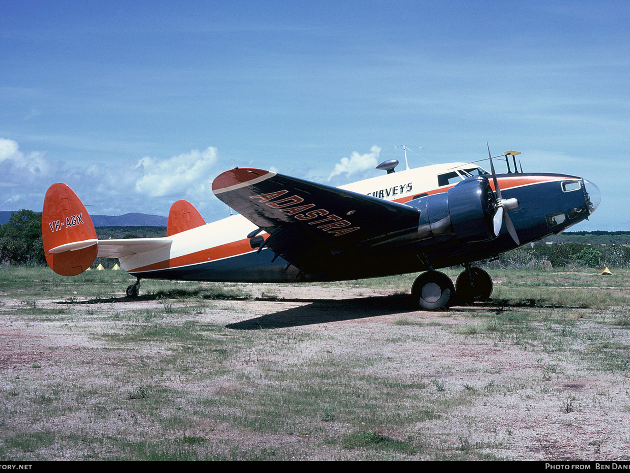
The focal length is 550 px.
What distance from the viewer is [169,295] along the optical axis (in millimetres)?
19023

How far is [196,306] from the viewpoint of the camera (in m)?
15.6

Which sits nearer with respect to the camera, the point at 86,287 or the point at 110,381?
the point at 110,381

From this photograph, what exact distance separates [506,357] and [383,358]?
188cm

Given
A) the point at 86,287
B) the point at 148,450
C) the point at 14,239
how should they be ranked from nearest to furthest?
the point at 148,450 → the point at 86,287 → the point at 14,239

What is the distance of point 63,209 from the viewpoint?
1685 centimetres

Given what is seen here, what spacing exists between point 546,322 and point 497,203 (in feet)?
9.60

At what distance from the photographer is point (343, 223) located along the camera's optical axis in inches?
526

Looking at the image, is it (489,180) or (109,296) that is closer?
(489,180)

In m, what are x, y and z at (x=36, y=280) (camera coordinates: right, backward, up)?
(-13.15, -26.07, -2.10)

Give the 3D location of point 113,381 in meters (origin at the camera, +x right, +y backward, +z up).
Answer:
(-2.52, -6.90, -1.80)

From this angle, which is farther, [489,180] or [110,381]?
[489,180]

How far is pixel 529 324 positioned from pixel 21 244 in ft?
147

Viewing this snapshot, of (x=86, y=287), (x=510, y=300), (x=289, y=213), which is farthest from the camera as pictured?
(x=86, y=287)

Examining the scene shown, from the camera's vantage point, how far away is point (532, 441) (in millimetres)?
4902

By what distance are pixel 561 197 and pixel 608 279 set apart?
57.3ft

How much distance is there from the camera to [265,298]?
18747mm

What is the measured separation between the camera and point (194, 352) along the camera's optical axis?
893cm

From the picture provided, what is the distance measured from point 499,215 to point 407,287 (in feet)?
38.2

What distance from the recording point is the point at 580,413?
18.6 ft

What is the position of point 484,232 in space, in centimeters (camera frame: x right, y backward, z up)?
(389, -1271, 10)

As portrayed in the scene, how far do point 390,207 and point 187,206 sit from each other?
9.10 meters

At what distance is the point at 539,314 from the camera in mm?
13259
